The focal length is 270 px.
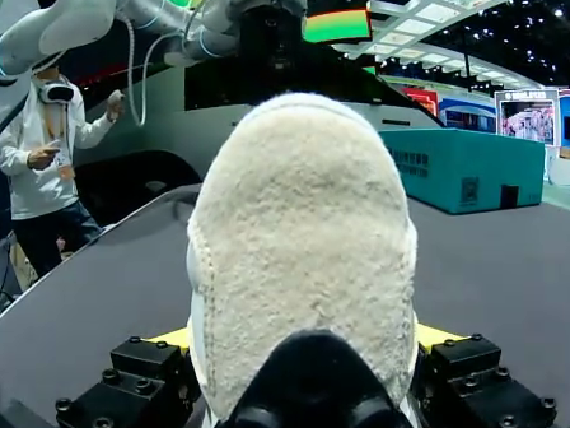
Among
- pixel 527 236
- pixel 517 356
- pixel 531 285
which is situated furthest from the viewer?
pixel 527 236

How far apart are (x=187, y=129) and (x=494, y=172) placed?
2530mm

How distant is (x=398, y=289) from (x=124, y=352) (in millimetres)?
86

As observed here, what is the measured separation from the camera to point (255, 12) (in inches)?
9.03

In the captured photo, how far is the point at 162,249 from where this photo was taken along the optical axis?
0.332 meters

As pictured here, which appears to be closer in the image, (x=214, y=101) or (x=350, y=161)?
(x=350, y=161)

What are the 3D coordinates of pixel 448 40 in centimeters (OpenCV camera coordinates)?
(381.1, -430.6, 462.6)

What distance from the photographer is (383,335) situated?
0.201ft

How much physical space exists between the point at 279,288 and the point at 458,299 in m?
0.178

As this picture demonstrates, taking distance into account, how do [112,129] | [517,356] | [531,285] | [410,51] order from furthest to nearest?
[410,51]
[112,129]
[531,285]
[517,356]

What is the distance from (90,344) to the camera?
14.6 cm

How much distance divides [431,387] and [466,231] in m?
0.310

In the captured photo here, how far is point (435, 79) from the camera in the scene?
17.983 feet

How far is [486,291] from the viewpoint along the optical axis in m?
0.170

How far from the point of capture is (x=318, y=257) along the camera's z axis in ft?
0.206

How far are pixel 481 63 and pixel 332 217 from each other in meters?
7.854

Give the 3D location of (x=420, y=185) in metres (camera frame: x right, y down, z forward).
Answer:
(0.258, -0.058, 0.470)

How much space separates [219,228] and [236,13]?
29.5 cm

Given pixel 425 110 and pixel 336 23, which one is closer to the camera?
pixel 425 110

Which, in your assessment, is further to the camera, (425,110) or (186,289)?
(425,110)

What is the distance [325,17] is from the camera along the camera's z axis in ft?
14.149

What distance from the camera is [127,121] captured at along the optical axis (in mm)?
2307

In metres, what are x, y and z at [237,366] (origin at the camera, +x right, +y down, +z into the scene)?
(-0.013, 0.038, 0.059)
